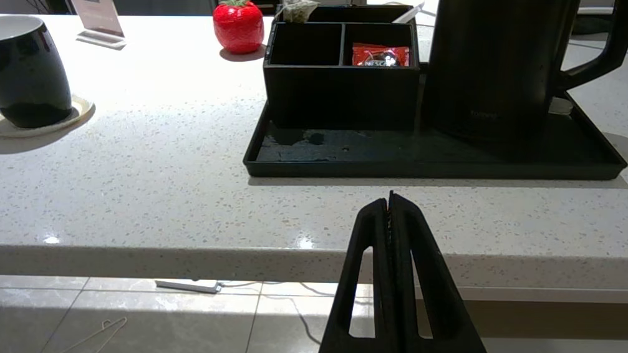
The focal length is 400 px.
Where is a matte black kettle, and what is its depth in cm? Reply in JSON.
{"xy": [496, 77], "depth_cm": 37.6}
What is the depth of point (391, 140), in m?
0.420
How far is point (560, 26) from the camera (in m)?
0.350
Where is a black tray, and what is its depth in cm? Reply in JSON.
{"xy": [297, 153], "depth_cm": 39.9}
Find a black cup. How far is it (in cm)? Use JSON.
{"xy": [9, 63], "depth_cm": 39.6}
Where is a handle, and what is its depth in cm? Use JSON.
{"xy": [594, 69], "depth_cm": 39.3}
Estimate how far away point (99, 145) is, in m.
0.411
